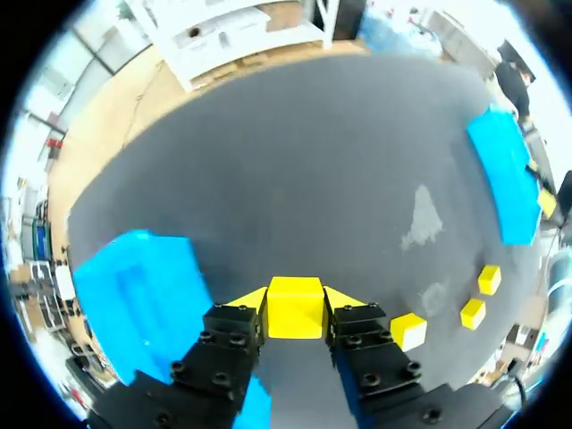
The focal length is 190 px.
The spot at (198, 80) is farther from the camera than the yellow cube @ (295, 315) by 83.9 cm.
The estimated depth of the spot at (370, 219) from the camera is 17.4 cm.
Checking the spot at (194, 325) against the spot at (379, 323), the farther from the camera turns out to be the spot at (194, 325).
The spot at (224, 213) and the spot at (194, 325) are 10.5 cm apart.
